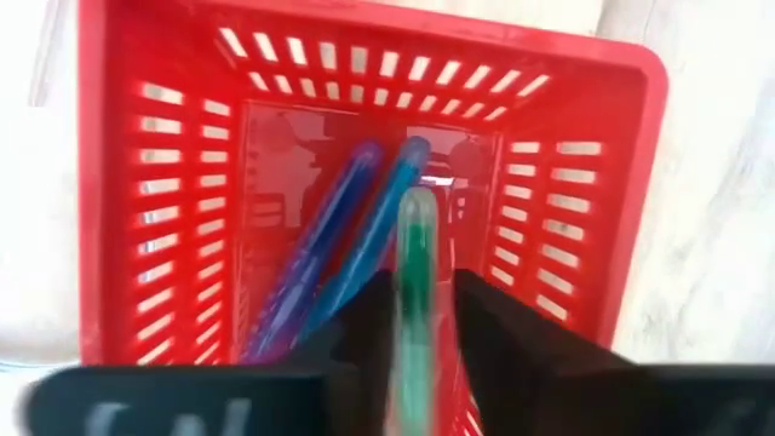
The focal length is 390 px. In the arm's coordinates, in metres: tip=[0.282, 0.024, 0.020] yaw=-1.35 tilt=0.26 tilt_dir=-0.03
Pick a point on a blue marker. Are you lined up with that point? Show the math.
Blue marker: at (372, 242)
Going straight down, the gripper lands at: (426, 290)
Gap right in the picture ≈ -0.015 m
Gap up in the picture ≈ 0.011 m
Picture right, in the arm's axes = (cos(yaw), sin(yaw)) = (cos(-1.35), sin(-1.35)) = (0.219, -0.976)
Picture up, in the arm's axes = (-sin(yaw), cos(yaw)) = (0.976, 0.219)
Move = gap right × picture right + gap up × picture up = -0.015 × (0.219, -0.976) + 0.011 × (0.976, 0.219) = (0.007, 0.017) m
Goal = tip + move = (0.282, 0.024) + (0.007, 0.017) = (0.289, 0.041) m
Distance to move = √(0.007² + 0.017²) = 0.018 m
Lined up (within 0.02 m)? 0.018 < 0.02, so yes
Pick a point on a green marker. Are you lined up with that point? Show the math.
Green marker: at (424, 282)
Going straight down, the gripper lands at: (426, 290)
Gap right in the picture ≈ -0.002 m
Gap up in the picture ≈ 0.002 m
Picture right, in the arm's axes = (cos(yaw), sin(yaw)) = (cos(-1.35), sin(-1.35)) = (0.219, -0.976)
Picture up, in the arm's axes = (-sin(yaw), cos(yaw)) = (0.976, 0.219)
Move = gap right × picture right + gap up × picture up = -0.002 × (0.219, -0.976) + 0.002 × (0.976, 0.219) = (0.002, 0.002) m
Goal = tip + move = (0.282, 0.024) + (0.002, 0.002) = (0.284, 0.026) m
Distance to move = √(0.002² + 0.002²) = 0.003 m
Lined up (within 0.02 m)? 0.003 < 0.02, so yes
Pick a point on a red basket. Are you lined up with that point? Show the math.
Red basket: at (534, 103)
Going straight down, the gripper lands at: (426, 290)
Gap right in the picture ≈ 0.028 m
Gap up in the picture ≈ 0.050 m
Picture right, in the arm's axes = (cos(yaw), sin(yaw)) = (cos(-1.35), sin(-1.35)) = (0.219, -0.976)
Picture up, in the arm's axes = (-sin(yaw), cos(yaw)) = (0.976, 0.219)
Move = gap right × picture right + gap up × picture up = 0.028 × (0.219, -0.976) + 0.050 × (0.976, 0.219) = (0.055, -0.016) m
Goal = tip + move = (0.282, 0.024) + (0.055, -0.016) = (0.337, 0.008) m
Distance to move = √(0.055² + (-0.016)²) = 0.057 m
Lined up (within 0.02 m)? 0.057 ≥ 0.02, so no
